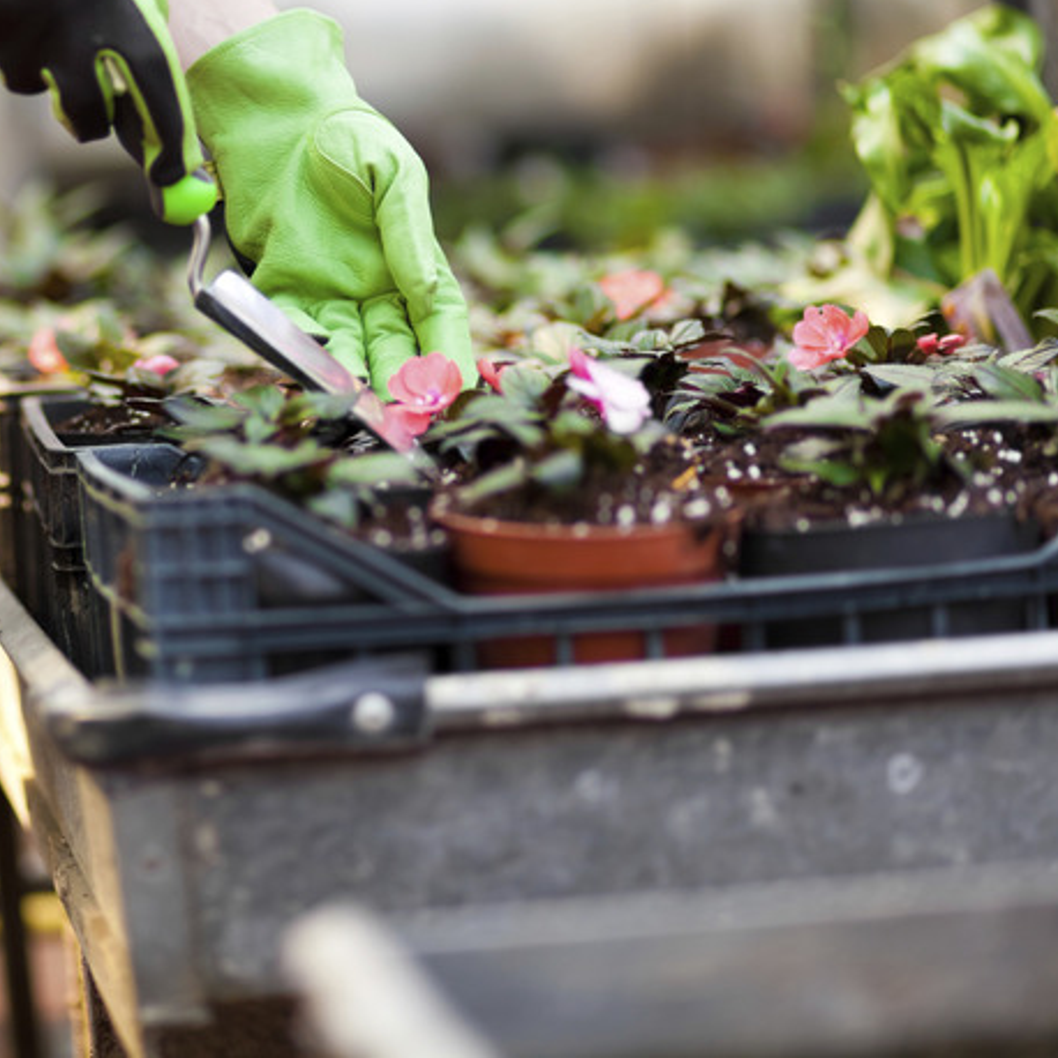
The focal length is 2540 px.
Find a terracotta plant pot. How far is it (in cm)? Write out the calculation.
Location: (580, 571)
Edge pixels: (453, 571), (717, 580)
Span in pixels = sqrt((717 - 453)^2 + (580 - 571)^2) = 264 px
Actual span ≈ 9.9 cm
Depth = focal length * actual span / span in pixels = 2540 * 9.9 / 264 = 95.2 cm
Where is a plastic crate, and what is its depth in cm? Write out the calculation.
Location: (222, 574)
Edge pixels: (84, 532), (426, 652)
Span in pixels = sqrt((426 - 84)^2 + (652 - 532)^2) = 362 px
Actual span ≈ 13.3 cm
Depth = focal length * actual span / span in pixels = 2540 * 13.3 / 362 = 93.3 cm
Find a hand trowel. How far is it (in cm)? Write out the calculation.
Location: (282, 340)
Edge pixels: (188, 257), (428, 460)
Span in pixels = sqrt((428 - 188)^2 + (460 - 257)^2) = 314 px
Actual span ≈ 14.3 cm
Depth = focal length * actual span / span in pixels = 2540 * 14.3 / 314 = 115.7 cm
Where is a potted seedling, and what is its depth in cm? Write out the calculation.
Location: (571, 500)
Edge pixels: (483, 386), (691, 652)
Span in pixels = sqrt((691 - 483)^2 + (652 - 386)^2) = 338 px
Actual span ≈ 13.2 cm
Depth = focal length * actual span / span in pixels = 2540 * 13.2 / 338 = 99.2 cm
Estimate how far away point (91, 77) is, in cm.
108.5
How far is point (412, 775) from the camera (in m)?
0.911
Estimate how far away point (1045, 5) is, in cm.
171.0
